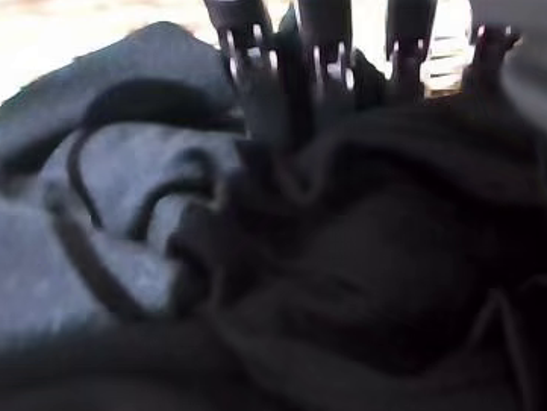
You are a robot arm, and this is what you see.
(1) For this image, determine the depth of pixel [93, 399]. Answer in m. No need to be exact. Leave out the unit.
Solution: 0.12
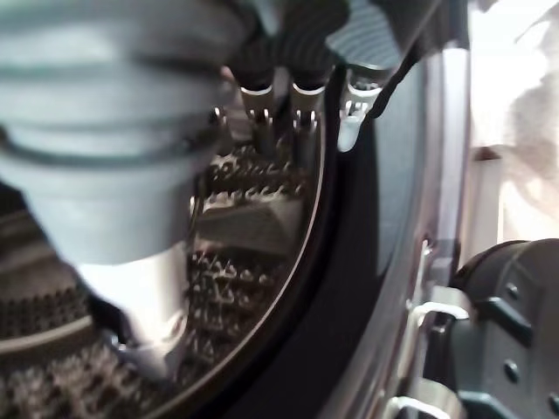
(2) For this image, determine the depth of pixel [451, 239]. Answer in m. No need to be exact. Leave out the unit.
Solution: 0.23
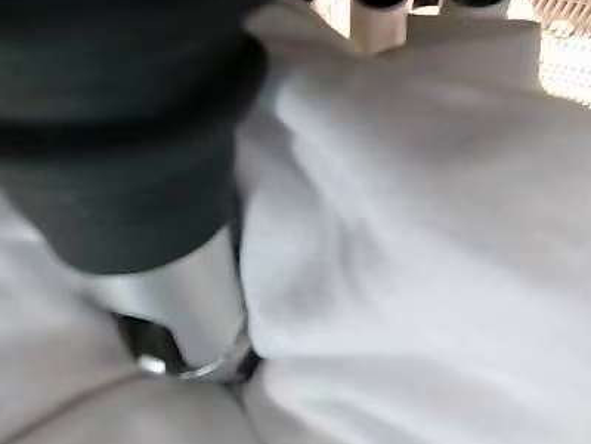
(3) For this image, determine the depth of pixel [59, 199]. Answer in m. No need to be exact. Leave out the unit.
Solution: 0.07
